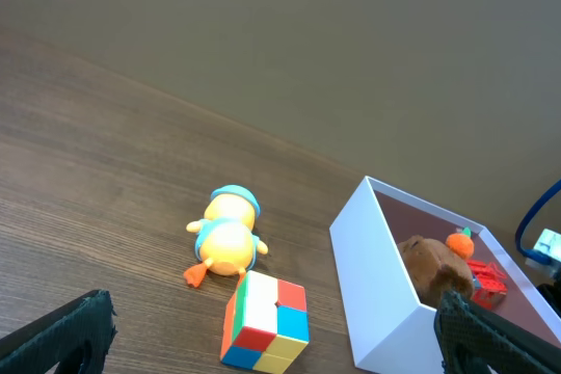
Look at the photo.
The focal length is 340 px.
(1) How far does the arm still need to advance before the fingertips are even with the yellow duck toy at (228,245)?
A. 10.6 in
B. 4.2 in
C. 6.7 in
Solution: C. 6.7 in
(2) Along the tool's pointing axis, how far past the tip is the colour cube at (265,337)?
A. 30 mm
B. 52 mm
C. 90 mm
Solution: C. 90 mm
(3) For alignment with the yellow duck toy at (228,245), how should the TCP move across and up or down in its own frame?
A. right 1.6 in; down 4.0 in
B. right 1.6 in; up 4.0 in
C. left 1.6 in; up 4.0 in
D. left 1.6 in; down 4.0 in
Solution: D. left 1.6 in; down 4.0 in
